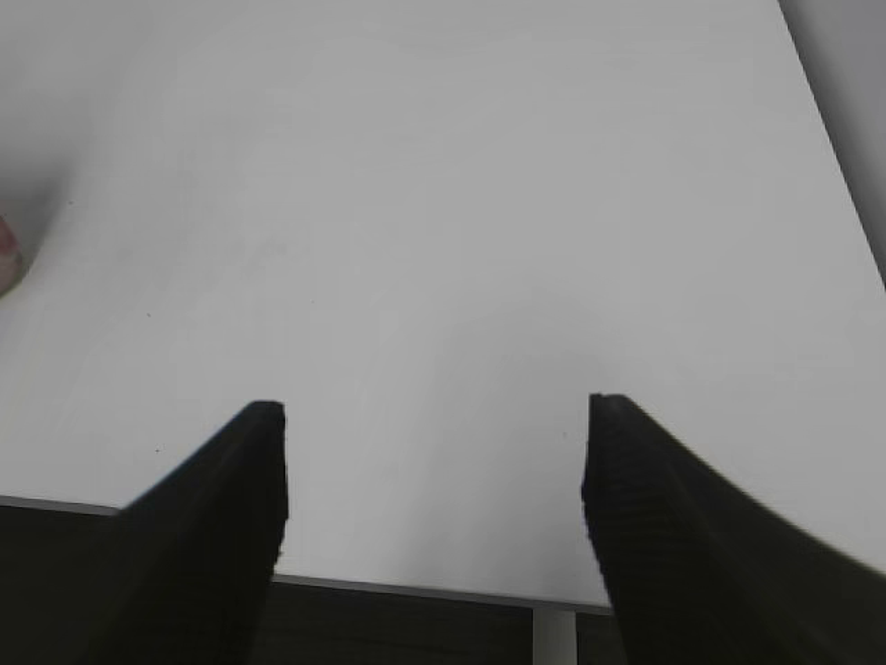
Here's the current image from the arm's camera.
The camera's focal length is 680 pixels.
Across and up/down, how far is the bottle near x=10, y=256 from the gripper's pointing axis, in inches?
10.3 inches left, 2.9 inches down.
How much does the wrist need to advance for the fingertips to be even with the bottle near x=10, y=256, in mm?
309 millimeters.
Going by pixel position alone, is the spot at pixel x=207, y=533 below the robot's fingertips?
Yes.
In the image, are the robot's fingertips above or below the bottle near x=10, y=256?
Below.
